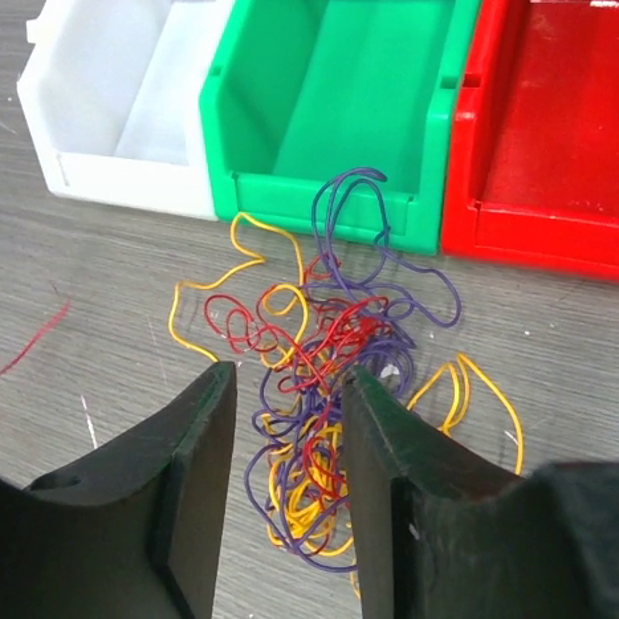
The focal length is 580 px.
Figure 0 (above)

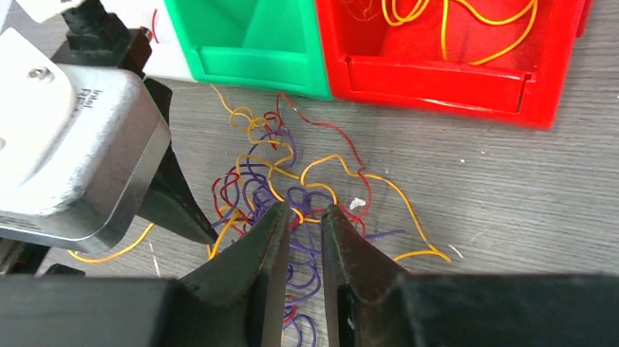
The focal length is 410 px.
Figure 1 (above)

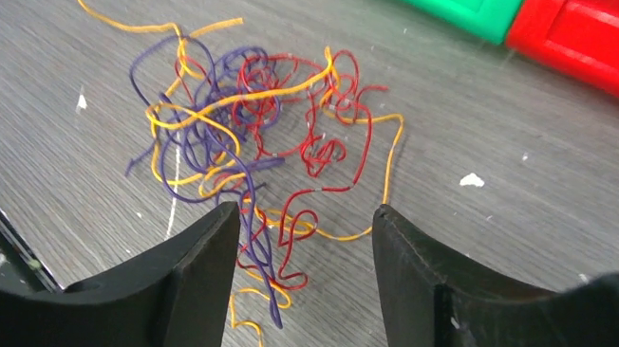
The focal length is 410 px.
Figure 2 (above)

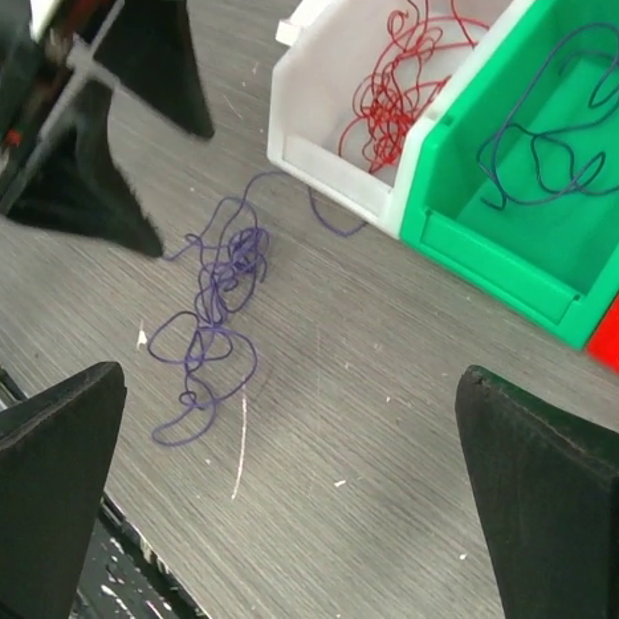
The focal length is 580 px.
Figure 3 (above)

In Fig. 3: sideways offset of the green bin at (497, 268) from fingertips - 11.1 cm to the right.
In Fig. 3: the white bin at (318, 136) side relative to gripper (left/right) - Right.
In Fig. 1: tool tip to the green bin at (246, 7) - 23.4 cm.
